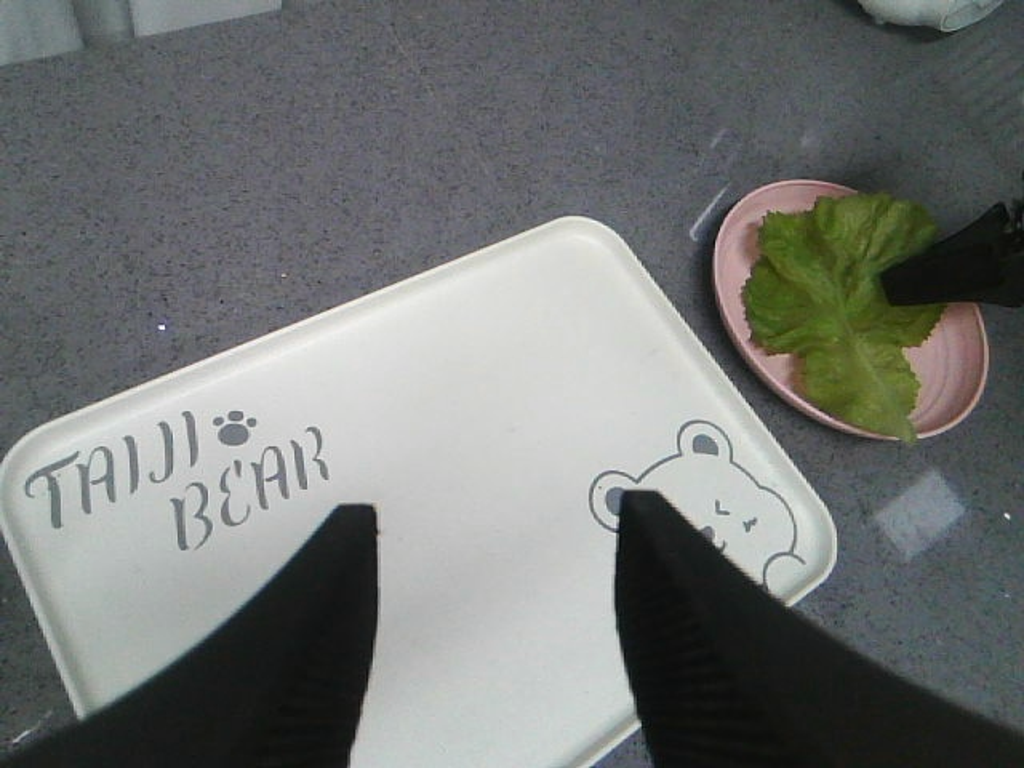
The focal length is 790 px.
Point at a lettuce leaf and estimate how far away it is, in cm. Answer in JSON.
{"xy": [816, 304], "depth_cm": 51.9}
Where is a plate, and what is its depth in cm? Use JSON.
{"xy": [951, 360], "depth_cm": 54.8}
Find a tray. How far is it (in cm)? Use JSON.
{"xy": [485, 399], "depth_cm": 45.5}
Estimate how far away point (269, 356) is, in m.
0.43
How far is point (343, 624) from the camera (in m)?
0.10
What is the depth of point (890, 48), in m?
0.73
